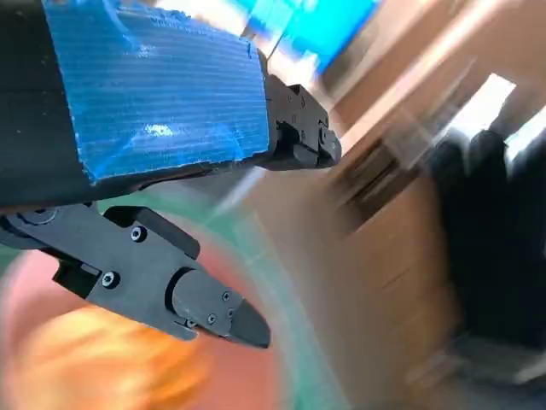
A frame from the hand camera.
How much distance separates the camera from the point at <395, 53> in metres? Answer in JSON.
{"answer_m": 2.77}
Say the depth of the point at <387, 35>. I need it in metres. Answer in JSON.
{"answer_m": 2.80}
Of the two, the point at <385, 53> and the point at <169, 16>, which one is farther back? Answer in JSON.
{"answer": "point at <385, 53>"}
What's the depth to the point at <239, 251> in metres? Answer in JSON.
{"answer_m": 0.48}
How far is the point at <493, 34> from where the picture was taken in metres? Answer in JSON.
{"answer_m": 2.39}
Estimate how far from the lens the point at <346, 82> is. I need it in metres. Answer in JSON.
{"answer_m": 3.01}
Measure the straight-line distance from the point at <169, 16> to the point at <493, 34>. I need it in metres. Answer in JSON.
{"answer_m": 3.08}
